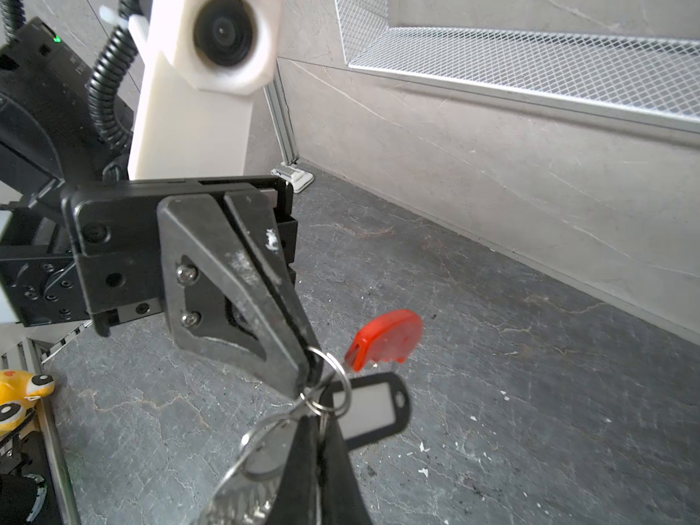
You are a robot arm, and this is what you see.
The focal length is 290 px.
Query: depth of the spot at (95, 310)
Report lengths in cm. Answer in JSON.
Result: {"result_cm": 10.8}
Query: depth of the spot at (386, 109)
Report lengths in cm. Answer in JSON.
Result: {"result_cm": 55.6}
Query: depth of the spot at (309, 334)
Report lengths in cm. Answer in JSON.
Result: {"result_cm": 9.6}
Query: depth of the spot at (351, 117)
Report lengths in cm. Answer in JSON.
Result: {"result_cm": 62.1}
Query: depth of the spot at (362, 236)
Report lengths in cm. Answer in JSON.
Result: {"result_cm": 60.6}
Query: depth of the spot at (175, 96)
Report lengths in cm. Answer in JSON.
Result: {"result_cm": 10.0}
